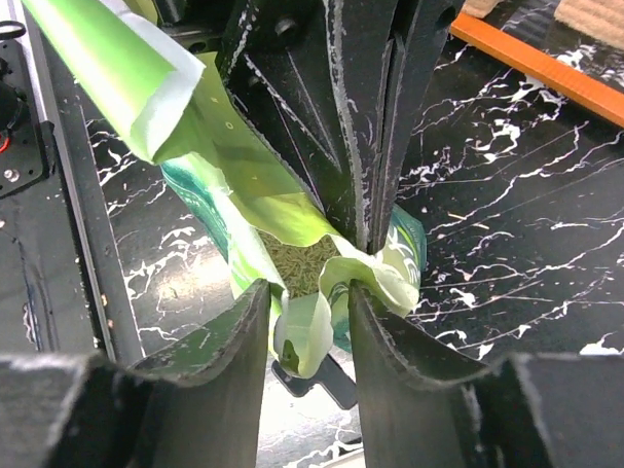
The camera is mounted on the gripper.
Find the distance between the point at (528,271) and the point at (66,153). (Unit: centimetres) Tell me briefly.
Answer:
About 48.2 cm.
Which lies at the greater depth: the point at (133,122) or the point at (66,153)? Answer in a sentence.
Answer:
The point at (66,153) is the farther one.
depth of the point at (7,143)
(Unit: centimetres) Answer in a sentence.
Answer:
The camera is 45.4 cm from the point at (7,143).
